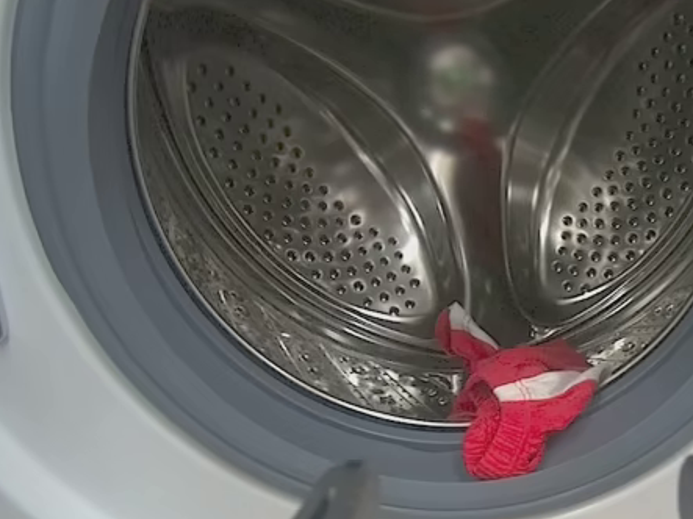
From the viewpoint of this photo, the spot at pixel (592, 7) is 62 cm away.
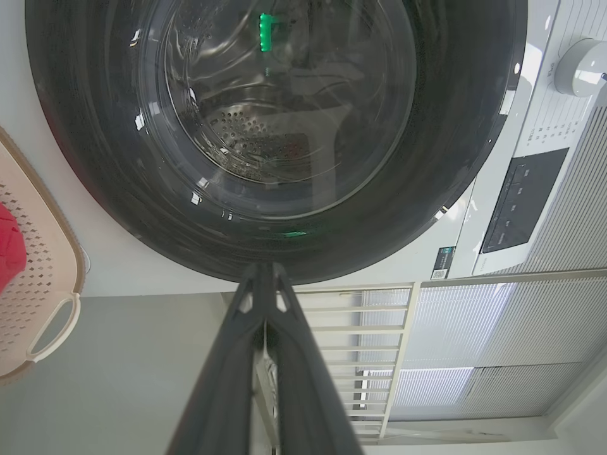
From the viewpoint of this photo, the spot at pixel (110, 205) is 37 cm away.
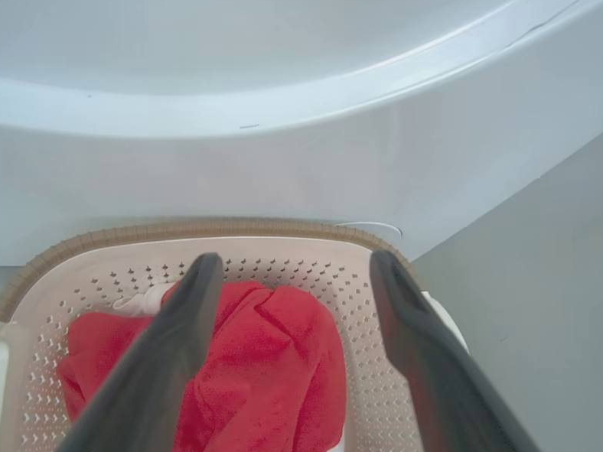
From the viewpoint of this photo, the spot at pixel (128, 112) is 20 cm away.
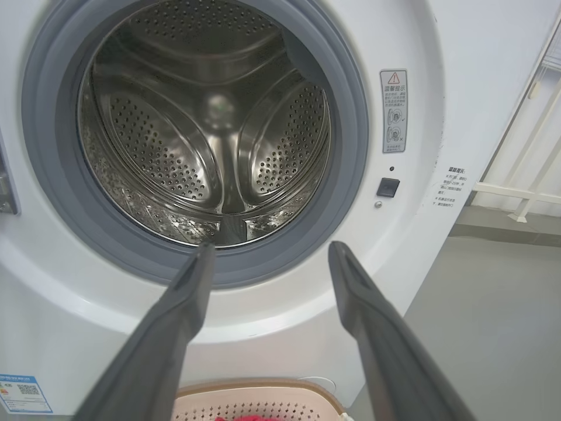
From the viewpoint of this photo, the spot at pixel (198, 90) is 59 cm away.
